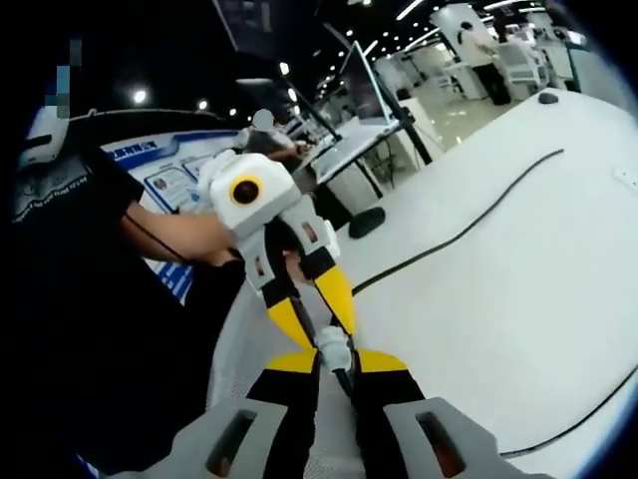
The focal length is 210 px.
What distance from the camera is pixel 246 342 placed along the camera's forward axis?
0.837ft

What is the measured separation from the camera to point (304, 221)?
0.178 m

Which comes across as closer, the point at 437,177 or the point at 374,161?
the point at 437,177

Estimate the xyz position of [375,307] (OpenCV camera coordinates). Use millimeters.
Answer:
(73, 93, 315)

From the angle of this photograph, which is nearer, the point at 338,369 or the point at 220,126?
the point at 338,369

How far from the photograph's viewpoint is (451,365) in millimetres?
178

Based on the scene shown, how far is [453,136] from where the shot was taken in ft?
6.993

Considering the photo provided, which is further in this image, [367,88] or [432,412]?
[367,88]

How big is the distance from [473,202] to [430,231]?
103 millimetres

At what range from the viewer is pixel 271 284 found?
16.0 cm

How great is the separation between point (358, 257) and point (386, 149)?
2220 mm

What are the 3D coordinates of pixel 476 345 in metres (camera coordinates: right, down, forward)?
(0.163, 0.107, 0.172)

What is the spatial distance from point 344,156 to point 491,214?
391mm

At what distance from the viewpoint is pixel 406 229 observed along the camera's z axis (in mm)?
395

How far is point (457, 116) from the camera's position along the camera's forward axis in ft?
8.108

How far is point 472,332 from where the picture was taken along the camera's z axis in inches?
7.34

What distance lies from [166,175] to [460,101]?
498.9 centimetres

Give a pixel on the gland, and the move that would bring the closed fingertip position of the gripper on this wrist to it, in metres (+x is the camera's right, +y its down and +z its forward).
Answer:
(331, 345), offset (-0.002, -0.006, -0.013)
